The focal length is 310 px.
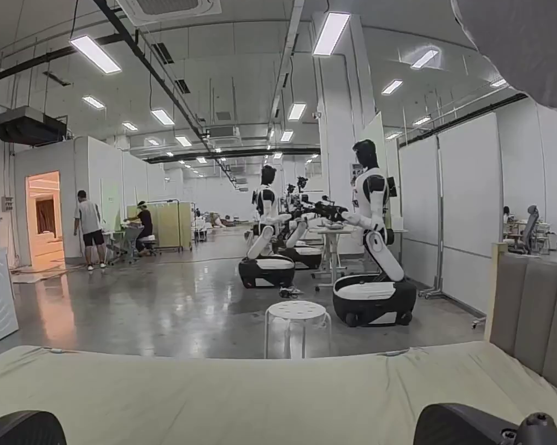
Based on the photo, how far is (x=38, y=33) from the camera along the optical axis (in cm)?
384.1

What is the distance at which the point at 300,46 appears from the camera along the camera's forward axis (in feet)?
21.464

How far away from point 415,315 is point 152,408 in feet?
8.611

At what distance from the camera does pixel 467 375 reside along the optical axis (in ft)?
2.566

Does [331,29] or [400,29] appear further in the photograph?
[400,29]

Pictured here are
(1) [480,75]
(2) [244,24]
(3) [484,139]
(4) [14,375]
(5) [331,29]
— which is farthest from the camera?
(1) [480,75]

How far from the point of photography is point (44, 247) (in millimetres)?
6406

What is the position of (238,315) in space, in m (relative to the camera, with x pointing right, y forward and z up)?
(-0.395, 2.985, -0.929)

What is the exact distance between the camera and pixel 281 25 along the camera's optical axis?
6.199m

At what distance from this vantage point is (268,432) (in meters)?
0.597

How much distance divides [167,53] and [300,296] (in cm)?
655.3

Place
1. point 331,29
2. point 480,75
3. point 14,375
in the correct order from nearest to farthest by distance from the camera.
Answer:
point 14,375
point 331,29
point 480,75

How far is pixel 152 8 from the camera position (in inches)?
105.61

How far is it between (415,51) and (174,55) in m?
5.896

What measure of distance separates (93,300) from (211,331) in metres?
2.060

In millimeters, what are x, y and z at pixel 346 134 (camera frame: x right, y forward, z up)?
(1397, 6177, 1813)

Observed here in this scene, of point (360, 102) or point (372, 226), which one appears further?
point (360, 102)

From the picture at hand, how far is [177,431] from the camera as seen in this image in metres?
0.575

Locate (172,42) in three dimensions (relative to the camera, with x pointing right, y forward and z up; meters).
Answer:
(-2.308, 6.319, 4.325)

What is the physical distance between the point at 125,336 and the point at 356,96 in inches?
236.02

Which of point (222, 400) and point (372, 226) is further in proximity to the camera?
point (372, 226)

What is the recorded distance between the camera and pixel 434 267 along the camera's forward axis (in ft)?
11.133

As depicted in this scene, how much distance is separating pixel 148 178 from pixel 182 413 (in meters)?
7.777
